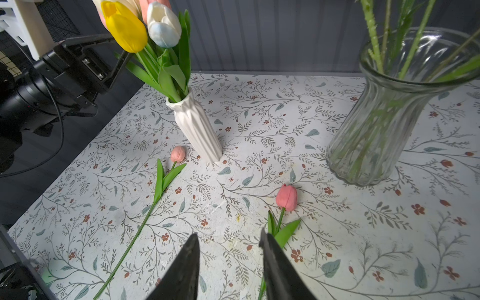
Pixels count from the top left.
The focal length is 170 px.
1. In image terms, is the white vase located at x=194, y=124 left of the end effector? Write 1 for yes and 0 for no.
1
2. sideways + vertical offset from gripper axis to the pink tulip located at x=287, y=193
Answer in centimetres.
Go 9.8 cm right and 11.9 cm down.
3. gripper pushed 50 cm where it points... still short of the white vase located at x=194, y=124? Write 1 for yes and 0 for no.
0
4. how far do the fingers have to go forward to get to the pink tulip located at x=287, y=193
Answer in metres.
Around 0.177 m forward.
